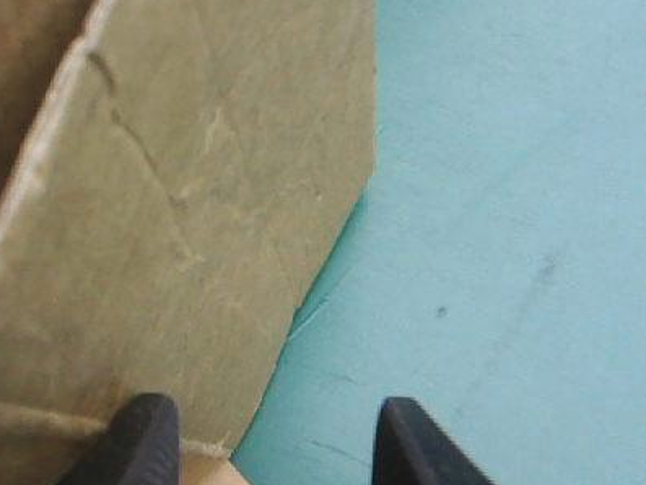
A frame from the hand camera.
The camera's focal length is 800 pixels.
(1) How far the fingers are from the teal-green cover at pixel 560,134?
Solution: roughly 0.190 metres
